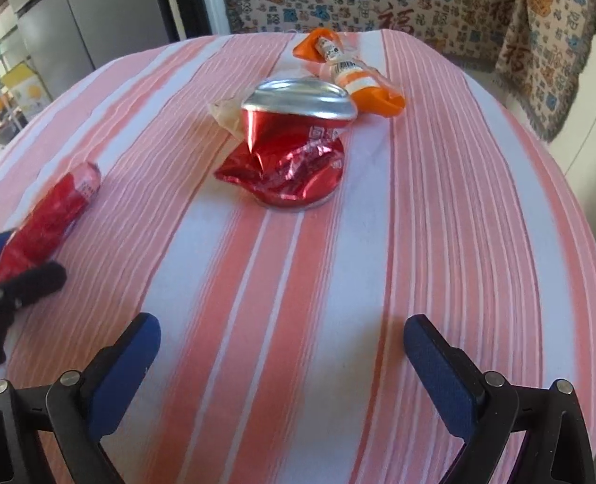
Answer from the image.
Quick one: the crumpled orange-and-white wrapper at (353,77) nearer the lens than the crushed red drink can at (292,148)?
No

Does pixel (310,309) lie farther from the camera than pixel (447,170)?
No

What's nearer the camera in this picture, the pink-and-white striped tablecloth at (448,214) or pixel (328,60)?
pink-and-white striped tablecloth at (448,214)

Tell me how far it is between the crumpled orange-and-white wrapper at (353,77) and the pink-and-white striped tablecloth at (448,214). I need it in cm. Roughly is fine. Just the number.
10

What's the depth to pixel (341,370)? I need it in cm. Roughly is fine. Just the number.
10

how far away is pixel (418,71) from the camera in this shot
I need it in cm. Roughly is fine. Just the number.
22

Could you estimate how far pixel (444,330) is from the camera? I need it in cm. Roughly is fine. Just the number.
11

